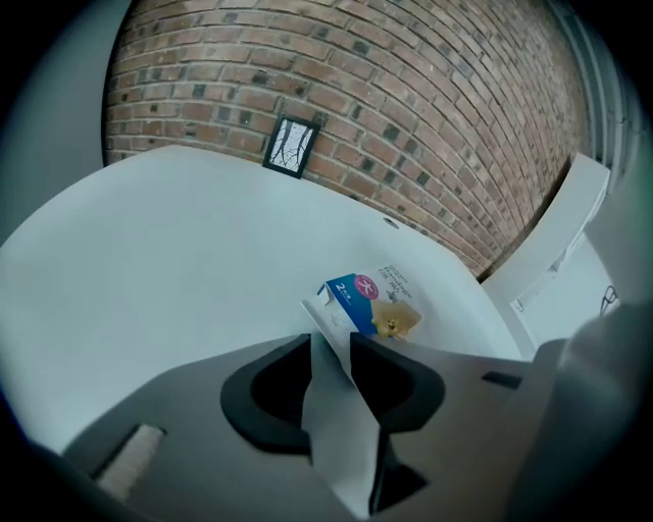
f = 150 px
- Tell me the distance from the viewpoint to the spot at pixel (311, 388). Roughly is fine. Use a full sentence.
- The spot at pixel (311, 388) lies at roughly 9 cm from the camera.
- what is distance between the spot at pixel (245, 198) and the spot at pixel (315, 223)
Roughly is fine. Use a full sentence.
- A straight line from the spot at pixel (245, 198) to the spot at pixel (315, 223) would be 13 cm long.
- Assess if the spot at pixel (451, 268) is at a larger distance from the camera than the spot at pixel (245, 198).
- Yep.
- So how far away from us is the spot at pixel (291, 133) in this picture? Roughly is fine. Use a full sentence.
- The distance between the lens and the spot at pixel (291, 133) is 33 cm.
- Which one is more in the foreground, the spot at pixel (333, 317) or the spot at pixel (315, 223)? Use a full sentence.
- Looking at the spot at pixel (333, 317) and the spot at pixel (315, 223), the camera sits closer to the spot at pixel (333, 317).
